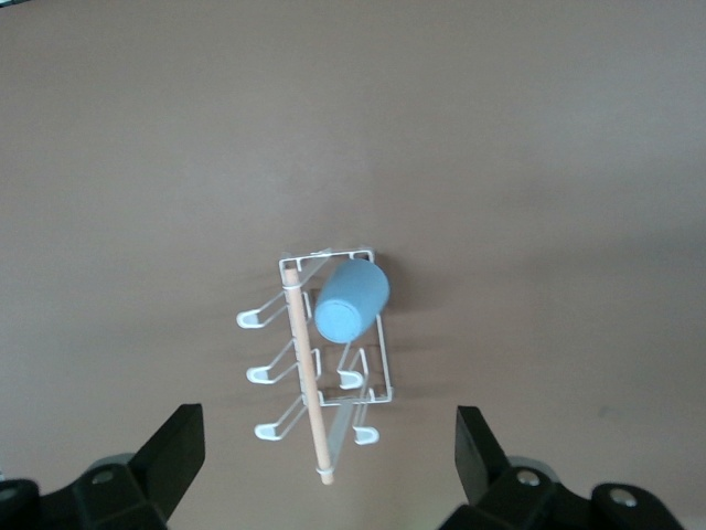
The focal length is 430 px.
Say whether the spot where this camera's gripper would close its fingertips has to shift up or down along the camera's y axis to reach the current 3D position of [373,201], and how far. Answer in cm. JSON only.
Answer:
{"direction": "up", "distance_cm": 15.5}

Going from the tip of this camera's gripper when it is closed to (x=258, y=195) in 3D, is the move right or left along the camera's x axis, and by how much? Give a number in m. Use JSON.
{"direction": "left", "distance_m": 0.128}

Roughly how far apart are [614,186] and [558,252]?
0.105 metres

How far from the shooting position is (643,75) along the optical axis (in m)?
0.506

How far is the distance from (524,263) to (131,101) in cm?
59.1

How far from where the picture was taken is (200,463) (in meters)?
0.151

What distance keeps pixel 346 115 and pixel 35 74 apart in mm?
459

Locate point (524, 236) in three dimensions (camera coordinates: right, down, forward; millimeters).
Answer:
(222, -43, 564)

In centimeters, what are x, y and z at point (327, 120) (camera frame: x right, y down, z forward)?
(-3.9, -19.8, 56.8)

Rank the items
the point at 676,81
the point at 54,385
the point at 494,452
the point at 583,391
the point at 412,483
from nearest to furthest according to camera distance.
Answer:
the point at 494,452 < the point at 676,81 < the point at 583,391 < the point at 412,483 < the point at 54,385

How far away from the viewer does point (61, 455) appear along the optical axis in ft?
2.459

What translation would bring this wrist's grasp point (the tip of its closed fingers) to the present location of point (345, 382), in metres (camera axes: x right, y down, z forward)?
(-0.001, 0.062, 0.307)

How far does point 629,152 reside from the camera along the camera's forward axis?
0.526 m

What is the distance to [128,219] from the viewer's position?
2.092 feet

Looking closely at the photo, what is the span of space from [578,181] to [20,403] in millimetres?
954

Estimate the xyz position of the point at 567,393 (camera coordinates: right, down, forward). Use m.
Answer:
(0.298, 0.175, 0.600)

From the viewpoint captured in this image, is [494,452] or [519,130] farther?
[519,130]

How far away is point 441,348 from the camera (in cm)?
61.2

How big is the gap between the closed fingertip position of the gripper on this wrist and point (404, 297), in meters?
0.447

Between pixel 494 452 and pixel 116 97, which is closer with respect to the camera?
pixel 494 452

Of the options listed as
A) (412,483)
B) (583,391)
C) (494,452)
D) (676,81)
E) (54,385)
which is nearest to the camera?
(494,452)

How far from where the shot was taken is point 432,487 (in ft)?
2.168

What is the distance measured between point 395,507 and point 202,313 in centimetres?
43.3

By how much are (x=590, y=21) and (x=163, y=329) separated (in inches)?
28.23

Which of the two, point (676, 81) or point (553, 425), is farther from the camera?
point (553, 425)

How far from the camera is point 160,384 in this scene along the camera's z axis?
0.691 meters

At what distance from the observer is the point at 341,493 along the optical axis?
687 millimetres
